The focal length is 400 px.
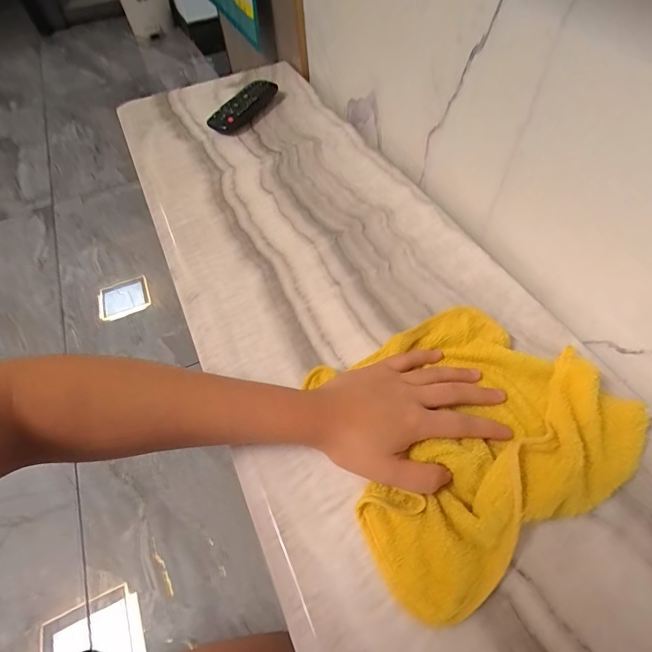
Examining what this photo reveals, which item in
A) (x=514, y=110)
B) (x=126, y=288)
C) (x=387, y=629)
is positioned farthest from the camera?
(x=126, y=288)

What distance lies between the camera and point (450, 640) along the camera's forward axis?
238 mm

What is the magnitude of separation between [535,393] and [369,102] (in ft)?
1.52

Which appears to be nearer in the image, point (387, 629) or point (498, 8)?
point (387, 629)

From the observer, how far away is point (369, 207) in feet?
1.60

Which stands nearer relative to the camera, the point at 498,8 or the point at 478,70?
the point at 498,8

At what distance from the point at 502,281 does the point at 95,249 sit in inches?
44.67

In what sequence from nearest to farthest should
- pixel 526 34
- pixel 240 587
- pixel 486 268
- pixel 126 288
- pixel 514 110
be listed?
pixel 526 34, pixel 514 110, pixel 486 268, pixel 240 587, pixel 126 288

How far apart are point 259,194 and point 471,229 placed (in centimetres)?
26.1

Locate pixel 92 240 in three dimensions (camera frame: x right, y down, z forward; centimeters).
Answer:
(-68.9, -25.2, 118.0)

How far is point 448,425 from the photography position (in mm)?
297

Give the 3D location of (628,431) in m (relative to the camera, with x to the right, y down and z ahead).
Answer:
(0.223, 0.078, 0.294)

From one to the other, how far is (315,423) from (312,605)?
0.368 ft

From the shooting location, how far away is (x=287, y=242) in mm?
453

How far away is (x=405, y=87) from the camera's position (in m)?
0.49

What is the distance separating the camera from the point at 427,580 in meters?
0.25

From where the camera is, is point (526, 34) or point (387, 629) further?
point (526, 34)

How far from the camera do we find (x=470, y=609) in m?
0.24

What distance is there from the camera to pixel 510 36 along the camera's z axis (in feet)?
1.08

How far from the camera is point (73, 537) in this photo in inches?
28.21

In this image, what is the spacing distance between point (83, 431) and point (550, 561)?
0.31 m

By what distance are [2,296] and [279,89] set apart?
37.24 inches

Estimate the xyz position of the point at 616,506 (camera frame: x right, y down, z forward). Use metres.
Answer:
(0.200, 0.124, 0.276)
